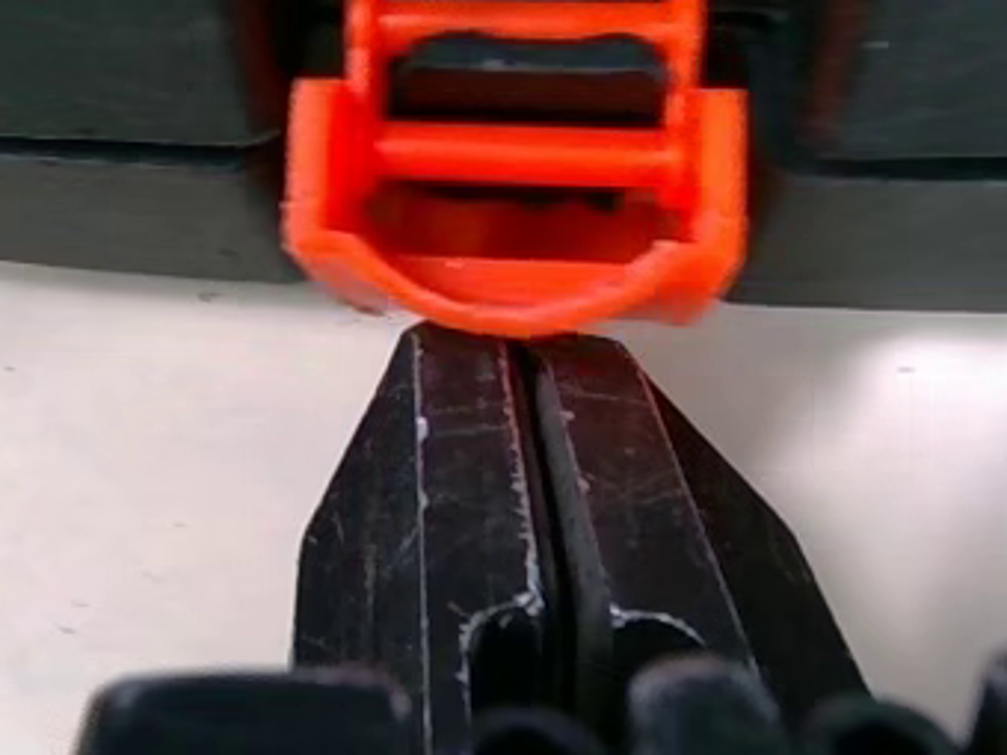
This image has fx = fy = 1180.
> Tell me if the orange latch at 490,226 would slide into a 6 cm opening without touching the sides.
yes
